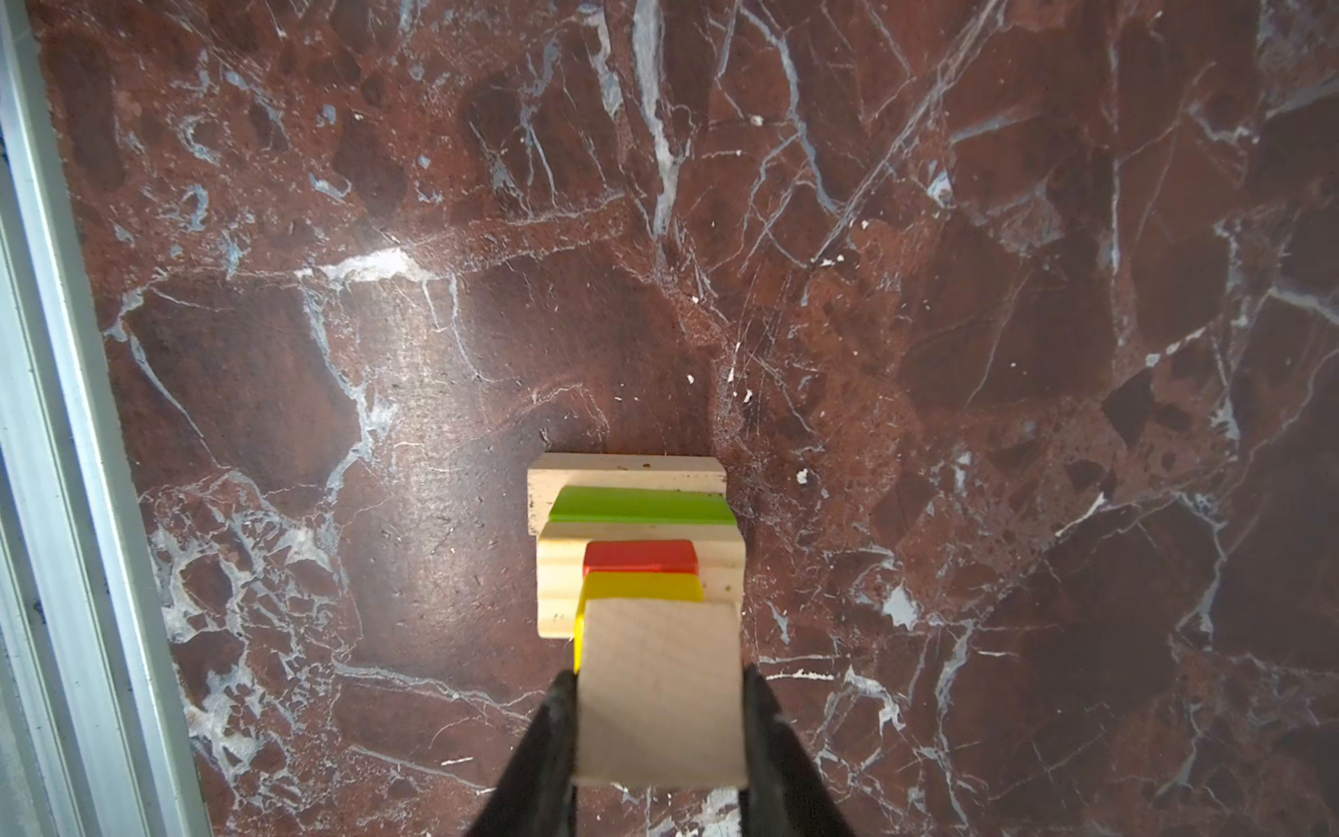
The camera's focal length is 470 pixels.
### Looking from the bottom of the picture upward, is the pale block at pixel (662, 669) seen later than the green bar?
no

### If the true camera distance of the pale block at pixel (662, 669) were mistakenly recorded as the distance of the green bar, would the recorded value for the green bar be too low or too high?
too low

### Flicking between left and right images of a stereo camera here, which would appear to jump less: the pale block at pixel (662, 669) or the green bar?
the green bar

